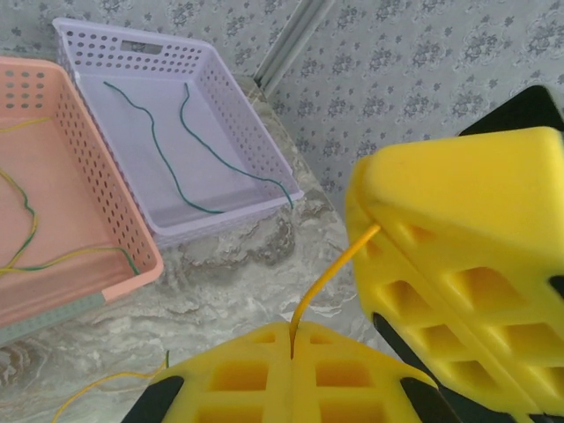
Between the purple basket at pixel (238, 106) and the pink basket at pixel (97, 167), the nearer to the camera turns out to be the pink basket.
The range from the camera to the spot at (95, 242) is 405 millimeters.
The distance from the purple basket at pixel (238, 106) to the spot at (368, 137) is 273 millimeters.
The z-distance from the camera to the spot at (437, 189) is 65 millimeters.
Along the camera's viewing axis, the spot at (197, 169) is 555 millimeters out.
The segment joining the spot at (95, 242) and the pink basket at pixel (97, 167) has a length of 88 millimeters.
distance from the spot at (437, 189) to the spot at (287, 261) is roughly 506 millimeters
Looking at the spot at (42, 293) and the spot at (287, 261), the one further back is the spot at (287, 261).
